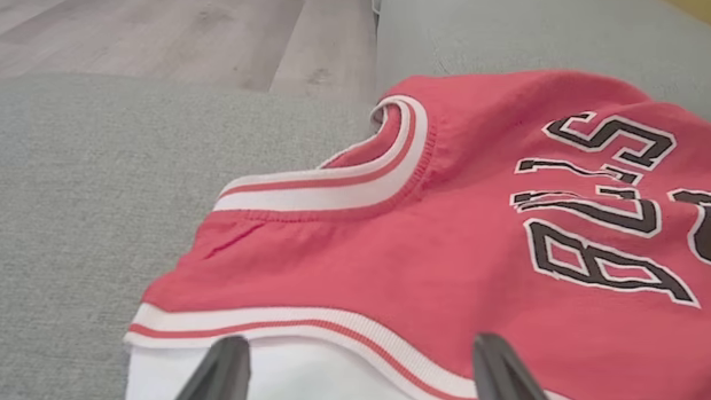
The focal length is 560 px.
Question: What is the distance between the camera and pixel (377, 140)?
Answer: About 0.28 m.

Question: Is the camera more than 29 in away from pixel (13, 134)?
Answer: no

